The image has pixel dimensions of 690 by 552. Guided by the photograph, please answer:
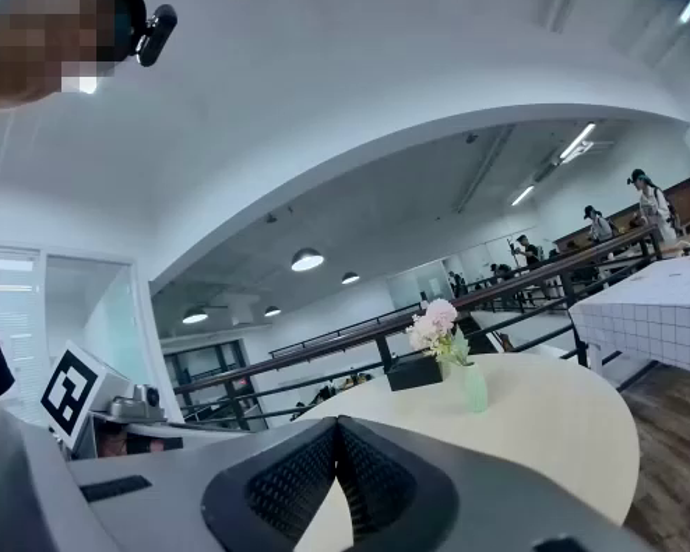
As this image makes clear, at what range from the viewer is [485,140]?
3220 millimetres

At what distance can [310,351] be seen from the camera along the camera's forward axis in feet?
4.37

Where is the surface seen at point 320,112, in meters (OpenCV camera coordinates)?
(-0.177, -1.260, 1.437)

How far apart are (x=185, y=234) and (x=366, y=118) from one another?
1.75m

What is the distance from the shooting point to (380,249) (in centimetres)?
546.5

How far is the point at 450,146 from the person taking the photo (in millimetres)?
3265

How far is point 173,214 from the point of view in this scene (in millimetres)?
1710

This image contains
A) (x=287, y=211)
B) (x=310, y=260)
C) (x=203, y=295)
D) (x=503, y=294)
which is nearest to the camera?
(x=503, y=294)

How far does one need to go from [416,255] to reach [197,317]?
17.091 feet

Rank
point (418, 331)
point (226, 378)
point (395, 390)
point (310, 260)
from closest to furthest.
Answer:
point (418, 331)
point (395, 390)
point (226, 378)
point (310, 260)

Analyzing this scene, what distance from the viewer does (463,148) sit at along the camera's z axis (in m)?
3.38

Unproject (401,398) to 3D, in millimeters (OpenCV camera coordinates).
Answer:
(200, 421, 639)

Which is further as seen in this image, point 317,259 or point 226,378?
point 317,259

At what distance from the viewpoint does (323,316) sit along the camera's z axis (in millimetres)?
5380

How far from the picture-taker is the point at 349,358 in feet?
16.10

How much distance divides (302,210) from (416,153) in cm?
217.0

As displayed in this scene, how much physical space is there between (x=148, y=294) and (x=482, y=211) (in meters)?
6.85

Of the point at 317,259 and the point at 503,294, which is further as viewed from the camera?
the point at 317,259

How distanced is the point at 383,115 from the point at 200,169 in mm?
1653

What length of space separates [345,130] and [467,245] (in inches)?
191.25

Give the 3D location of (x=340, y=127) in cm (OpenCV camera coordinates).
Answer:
(-3.0, -106.6, 138.7)

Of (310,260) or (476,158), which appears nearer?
(310,260)

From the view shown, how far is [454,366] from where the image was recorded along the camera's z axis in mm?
755
